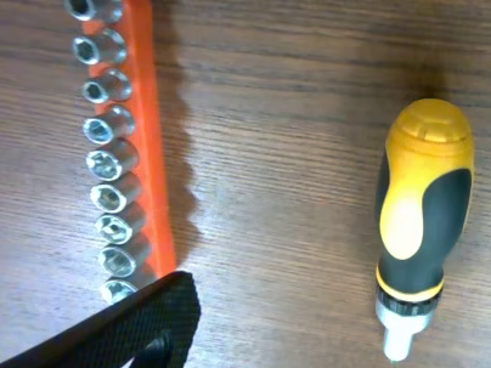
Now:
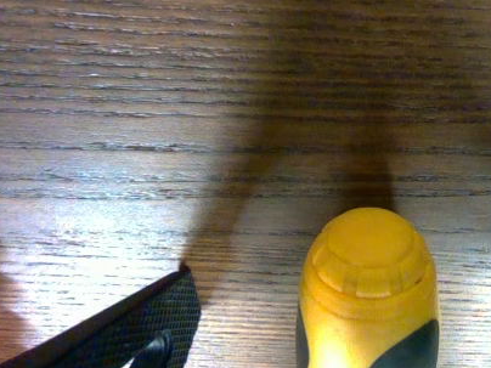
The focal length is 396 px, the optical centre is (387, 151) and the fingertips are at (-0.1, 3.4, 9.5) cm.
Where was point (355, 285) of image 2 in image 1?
[425, 133]
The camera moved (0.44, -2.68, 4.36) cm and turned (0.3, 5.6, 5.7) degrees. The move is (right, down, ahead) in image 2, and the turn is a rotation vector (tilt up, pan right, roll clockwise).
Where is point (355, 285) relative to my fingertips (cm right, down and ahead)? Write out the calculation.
Match in image 1: (425, 133)
Lens distortion: small
With the camera's turn undone = (425, 133) rotated by (-0.3, -5.6, -5.7) degrees = (384, 133)
Disparity in y = 133 - 285 = -152 px
Pixels from centre = 133 - 151 = -18 px
Depth = (focal length × move down - pixels from centre × move ahead) / disparity = (396 × (-2.68) - (-18) × 4.36) / (-152) = (-1061.28 - (-78.48)) / (-152) = -982.8 / (-152) = 6.5 cm
Right of the camera = (x - centre x) × depth / focal length = (355 - 387) × 6.5 / 396 = -0.5 cm
Down from the camera = (y - centre y) × depth / focal length = (285 - 151) × 6.5 / 396 = 2.2 cm
From the fingertips = (right, down, depth) - fingertips = (-0.5, 2.2, 6.5) - (-0.1, 3.4, 9.5) = (-0.4, -1.2, -3.0) cm
Between the fingers? no
